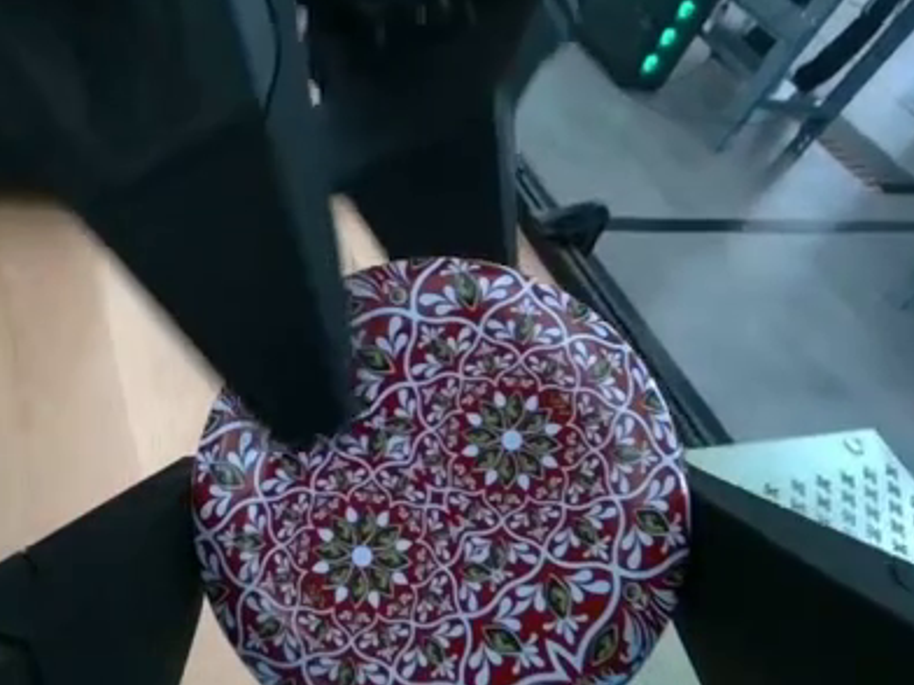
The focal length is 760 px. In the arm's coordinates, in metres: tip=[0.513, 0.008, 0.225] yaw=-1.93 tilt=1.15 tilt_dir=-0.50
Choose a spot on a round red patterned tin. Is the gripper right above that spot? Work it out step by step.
Round red patterned tin: at (441, 488)
Where the gripper would land: (439, 492)
Gap right in the picture ≈ -0.005 m
Gap up in the picture ≈ -0.007 m
Picture right, in the arm's axes = (cos(yaw), sin(yaw)) = (cos(-1.93), sin(-1.93)) = (-0.352, -0.936)
Picture up, in the arm's axes = (-sin(yaw), cos(yaw)) = (0.936, -0.352)
Move = gap right × picture right + gap up × picture up = -0.005 × (-0.352, -0.936) + (-0.007) × (0.936, -0.352) = (-0.005, 0.007) m
Target = tip + move = (0.513, 0.008) + (-0.005, 0.007) = (0.508, 0.015) m
Distance to move = √((-0.005)² + 0.007²) = 0.009 m
Lined up (within 0.02 m)? 0.009 < 0.02, so yes
